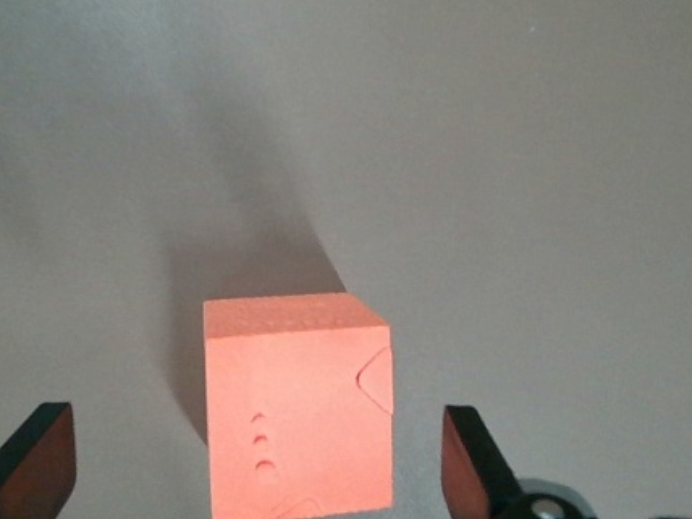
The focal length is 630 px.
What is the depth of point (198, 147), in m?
0.25
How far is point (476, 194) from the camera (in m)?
0.27
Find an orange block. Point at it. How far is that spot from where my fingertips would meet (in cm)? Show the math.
Where the fingertips would meet: pixel (258, 445), depth ≈ 16.4 cm
Orange block: pixel (298, 364), depth ≈ 20.0 cm
Ahead = object depth − fingertip depth = 20.0 − 16.4 = 3.6 cm
Right of the fingertips ≈ 1.1 cm
Down from the fingertips ≈ -1.3 cm
Distance = √(ahead² + right² + down²) = √(3.6² + 1.1² + (-1.3)²) = 4.0 cm
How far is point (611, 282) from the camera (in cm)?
28.0
